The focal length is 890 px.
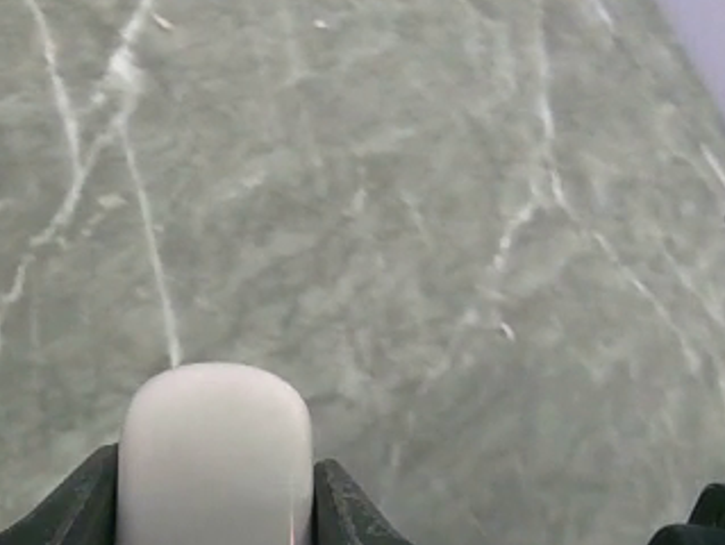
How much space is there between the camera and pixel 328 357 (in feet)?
1.063

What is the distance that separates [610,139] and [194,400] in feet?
1.323

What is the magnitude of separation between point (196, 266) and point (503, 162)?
0.582 feet

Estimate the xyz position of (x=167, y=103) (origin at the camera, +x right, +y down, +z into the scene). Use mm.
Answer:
(-72, -62, 329)

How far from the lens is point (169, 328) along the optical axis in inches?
11.46

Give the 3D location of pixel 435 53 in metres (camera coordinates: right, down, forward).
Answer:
(0.032, -0.100, 0.431)

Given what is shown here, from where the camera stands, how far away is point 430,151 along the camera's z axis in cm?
40.1

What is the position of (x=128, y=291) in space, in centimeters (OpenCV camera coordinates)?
(-7.7, 0.6, 28.8)

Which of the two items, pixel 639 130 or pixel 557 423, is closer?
pixel 557 423

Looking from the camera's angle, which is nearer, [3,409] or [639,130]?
[3,409]

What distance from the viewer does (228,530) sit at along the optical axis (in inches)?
4.52

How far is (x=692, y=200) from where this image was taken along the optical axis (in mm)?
507

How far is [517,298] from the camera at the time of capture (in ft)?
1.296

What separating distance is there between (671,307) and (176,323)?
26.9 centimetres

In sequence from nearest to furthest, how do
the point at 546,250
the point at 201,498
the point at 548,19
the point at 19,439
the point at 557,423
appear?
the point at 201,498
the point at 19,439
the point at 557,423
the point at 546,250
the point at 548,19

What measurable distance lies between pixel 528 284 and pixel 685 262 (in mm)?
121

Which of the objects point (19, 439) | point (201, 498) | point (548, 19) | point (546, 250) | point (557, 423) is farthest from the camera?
point (548, 19)

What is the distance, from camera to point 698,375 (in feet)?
1.472

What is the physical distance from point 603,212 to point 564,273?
0.174 feet

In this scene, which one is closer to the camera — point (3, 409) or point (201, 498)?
point (201, 498)

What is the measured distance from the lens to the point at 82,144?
0.988 ft

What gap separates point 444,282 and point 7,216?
0.580ft

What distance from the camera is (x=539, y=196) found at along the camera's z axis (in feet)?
1.420
